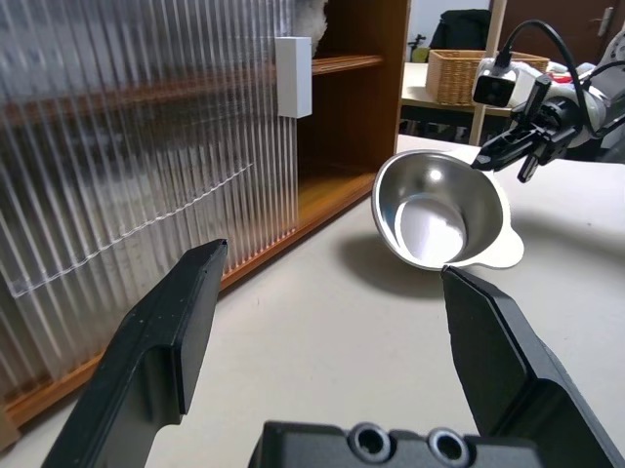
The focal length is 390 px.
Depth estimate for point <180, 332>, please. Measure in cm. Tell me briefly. 6.9 cm or so.
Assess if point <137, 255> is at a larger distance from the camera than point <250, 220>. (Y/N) N
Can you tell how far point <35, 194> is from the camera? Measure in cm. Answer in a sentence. Point <35, 194> sits about 18.2 cm away.
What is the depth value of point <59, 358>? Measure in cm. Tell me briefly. Around 21.1 cm.
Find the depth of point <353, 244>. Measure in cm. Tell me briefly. Approximately 38.2 cm.
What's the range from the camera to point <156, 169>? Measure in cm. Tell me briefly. Around 23.0 cm.
